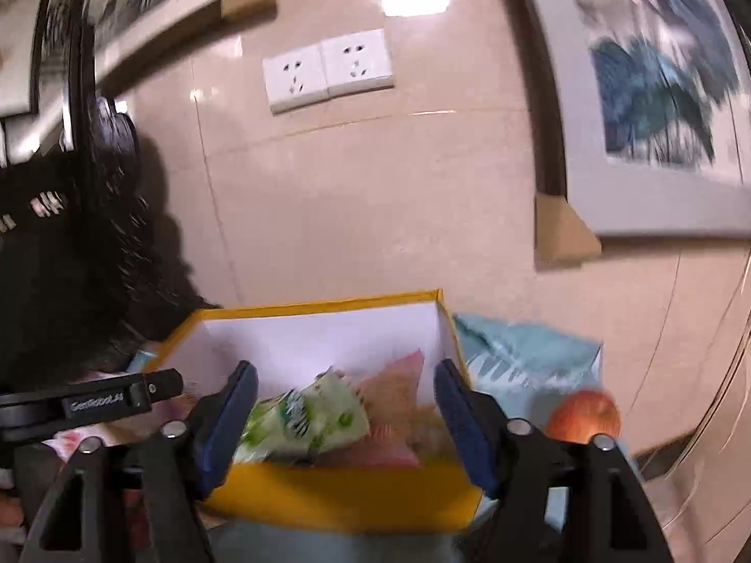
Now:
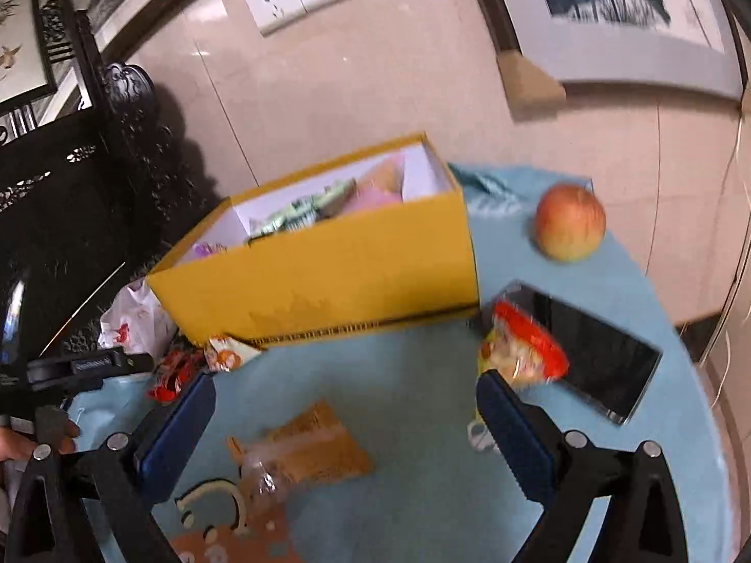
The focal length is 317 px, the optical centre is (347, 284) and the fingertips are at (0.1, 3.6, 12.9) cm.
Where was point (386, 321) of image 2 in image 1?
[366, 532]
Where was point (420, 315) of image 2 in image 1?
[404, 533]
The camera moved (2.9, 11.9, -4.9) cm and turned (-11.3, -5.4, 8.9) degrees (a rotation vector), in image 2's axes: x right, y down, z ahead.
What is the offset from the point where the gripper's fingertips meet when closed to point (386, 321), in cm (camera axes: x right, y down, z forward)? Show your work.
In image 1: (366, 532)
Lens distortion: too large to triangulate
Depth by eye ≈ 27.7 cm
Right of the camera = (x - centre x) × depth / focal length = (386 - 347) × 27.7 / 317 = 3.4 cm
Down from the camera = (y - centre y) × depth / focal length = (321 - 284) × 27.7 / 317 = 3.2 cm
Offset = (right, down, depth) - fingertips = (3.4, 3.2, 27.7) - (0.1, 3.6, 12.9) = (3.3, -0.4, 14.8) cm
Between the fingers? no
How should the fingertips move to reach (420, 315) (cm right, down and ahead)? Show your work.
In image 1: (404, 533)
Lens distortion: too large to triangulate
Depth by eye ≈ 26.8 cm
Right of the camera ≈ 6.3 cm
Down from the camera ≈ 2.7 cm
Offset = (right, down, depth) - fingertips = (6.3, 2.7, 26.8) - (0.1, 3.6, 12.9) = (6.2, -0.9, 13.9) cm
Between the fingers? no
